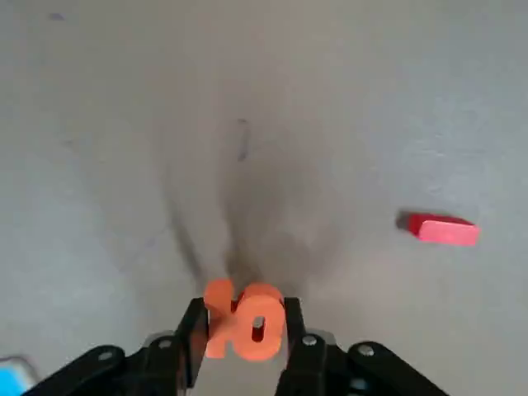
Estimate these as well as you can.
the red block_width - 0.6 in.
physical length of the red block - 1.4 in.
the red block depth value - 6.5 in.
